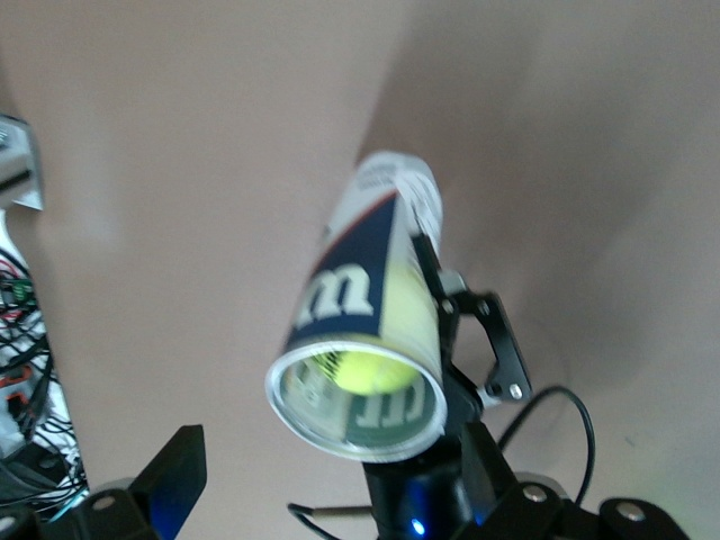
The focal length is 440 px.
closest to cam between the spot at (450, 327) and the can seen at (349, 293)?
the can seen at (349, 293)
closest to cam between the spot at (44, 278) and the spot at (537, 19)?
the spot at (537, 19)
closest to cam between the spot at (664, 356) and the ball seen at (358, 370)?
the ball seen at (358, 370)
